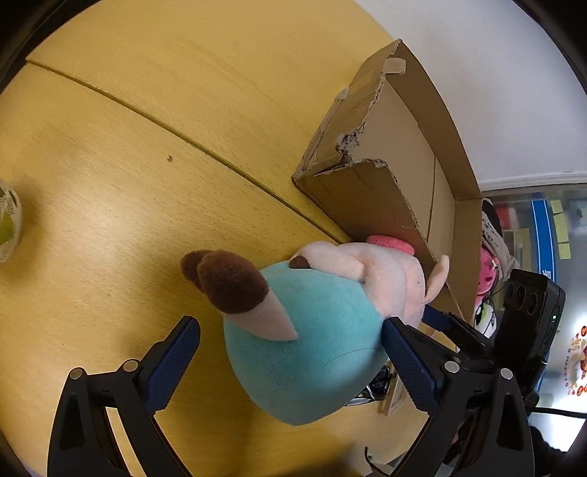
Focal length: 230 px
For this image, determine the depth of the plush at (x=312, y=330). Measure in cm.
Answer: 9.8 cm
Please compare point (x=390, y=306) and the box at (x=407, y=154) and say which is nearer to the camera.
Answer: point (x=390, y=306)
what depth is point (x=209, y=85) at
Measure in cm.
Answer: 13.4 cm
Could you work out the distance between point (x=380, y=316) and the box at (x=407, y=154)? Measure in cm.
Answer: 30.5 cm
